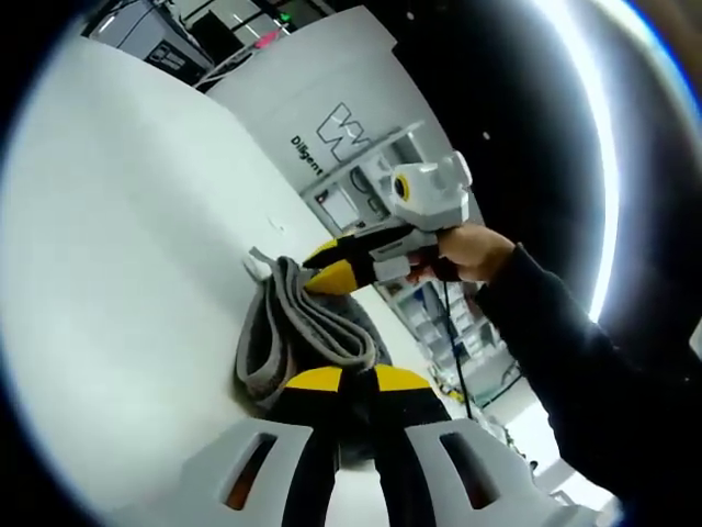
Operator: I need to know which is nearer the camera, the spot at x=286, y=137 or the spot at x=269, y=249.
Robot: The spot at x=269, y=249
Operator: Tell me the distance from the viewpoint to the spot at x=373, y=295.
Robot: 1.02 m
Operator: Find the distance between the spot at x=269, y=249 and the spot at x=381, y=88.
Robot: 2.81 m
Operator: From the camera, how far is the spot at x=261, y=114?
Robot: 2.01 m
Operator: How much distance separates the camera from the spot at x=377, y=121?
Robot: 2.38 m
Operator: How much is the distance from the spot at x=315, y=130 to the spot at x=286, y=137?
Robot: 0.33 m
